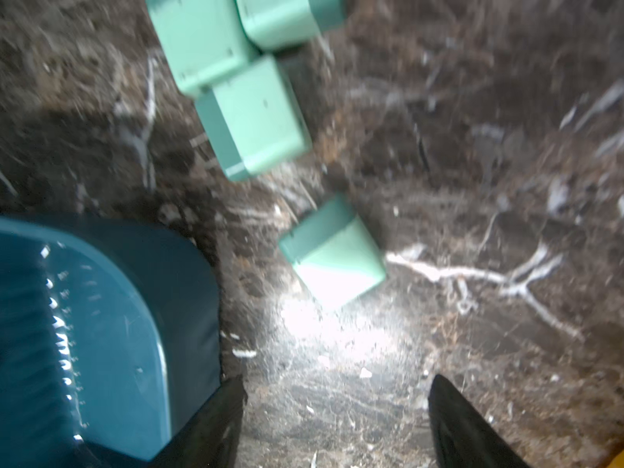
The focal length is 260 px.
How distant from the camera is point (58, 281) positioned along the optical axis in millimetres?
213

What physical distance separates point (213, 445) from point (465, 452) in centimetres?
6.8

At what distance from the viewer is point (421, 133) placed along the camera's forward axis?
13.5cm

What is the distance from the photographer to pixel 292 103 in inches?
5.12

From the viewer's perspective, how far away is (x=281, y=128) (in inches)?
5.00

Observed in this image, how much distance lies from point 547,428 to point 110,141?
323mm

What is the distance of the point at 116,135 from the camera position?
17.7 cm

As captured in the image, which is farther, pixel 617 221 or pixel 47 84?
pixel 47 84

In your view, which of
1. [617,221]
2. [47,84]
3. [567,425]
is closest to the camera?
[617,221]

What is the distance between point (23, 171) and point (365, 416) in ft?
0.95

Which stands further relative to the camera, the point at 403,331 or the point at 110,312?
the point at 110,312

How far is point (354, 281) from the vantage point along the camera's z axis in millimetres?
133

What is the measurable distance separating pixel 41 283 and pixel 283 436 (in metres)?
0.21

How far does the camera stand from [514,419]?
154 millimetres

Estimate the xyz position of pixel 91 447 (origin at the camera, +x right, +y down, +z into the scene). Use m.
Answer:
(-0.193, 0.175, 0.243)

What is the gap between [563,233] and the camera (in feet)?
0.42

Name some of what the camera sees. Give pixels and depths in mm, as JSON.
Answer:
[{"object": "plugs", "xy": [256, 117], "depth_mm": 128}]

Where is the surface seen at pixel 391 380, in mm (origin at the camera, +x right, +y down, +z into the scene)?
(53, 90, 168)
